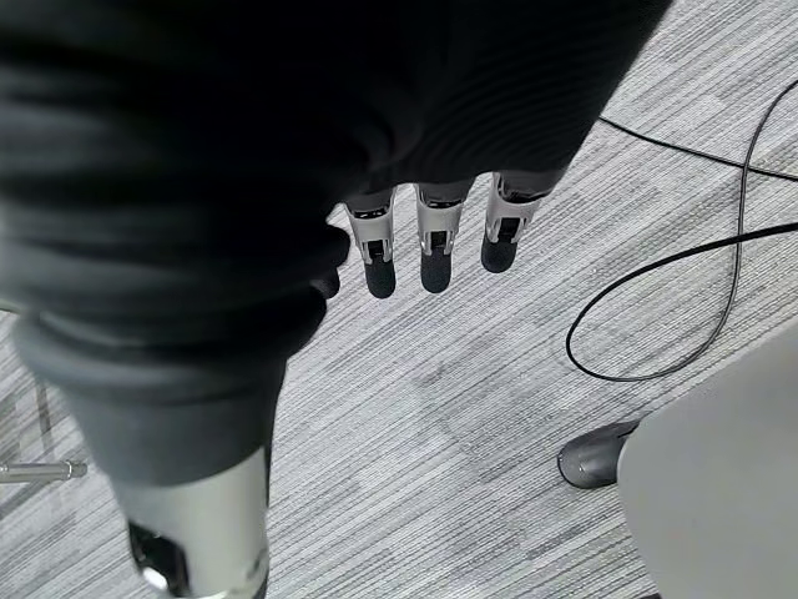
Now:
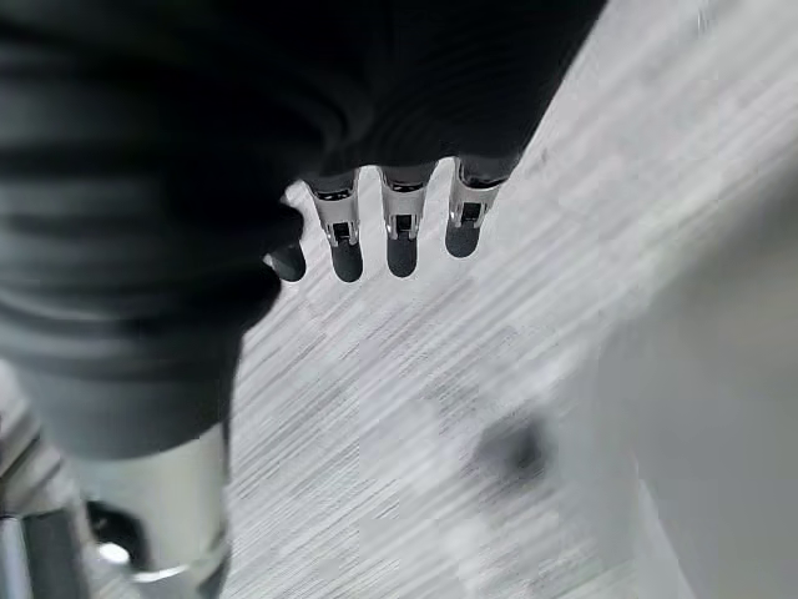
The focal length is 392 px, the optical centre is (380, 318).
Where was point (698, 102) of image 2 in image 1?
[523, 335]
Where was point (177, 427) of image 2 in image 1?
on the gripper
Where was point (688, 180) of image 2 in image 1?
[507, 404]
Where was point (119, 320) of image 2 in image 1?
on the gripper
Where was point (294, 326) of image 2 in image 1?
hidden
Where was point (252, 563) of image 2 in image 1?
out of view
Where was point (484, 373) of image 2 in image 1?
[319, 553]
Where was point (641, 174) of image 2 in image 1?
[471, 388]
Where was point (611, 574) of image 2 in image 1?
out of view
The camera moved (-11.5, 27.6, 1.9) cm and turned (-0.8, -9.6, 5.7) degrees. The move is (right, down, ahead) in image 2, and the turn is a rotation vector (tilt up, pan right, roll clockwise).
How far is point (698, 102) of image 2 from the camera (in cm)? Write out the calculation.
Match in image 1: (523, 335)
Lens distortion: small
Without the rotation = (523, 335) rotated by (0.8, 9.6, -5.7) degrees = (604, 312)
Shift in y = 312 - 102 = 210 px
Pixels from centre = 312 - 318 = -6 px
Depth = (focal length * move down - pixels from centre * move ahead) / shift = (392 * 27.6 - (-6) * 1.9) / 210 = (10819.2 - (-11.4)) / 210 = 10830.6 / 210 = 51.6 cm
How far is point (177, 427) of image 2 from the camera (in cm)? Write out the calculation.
Match in image 1: it moves with the camera, so can't triangulate
Depth: about 6.6 cm
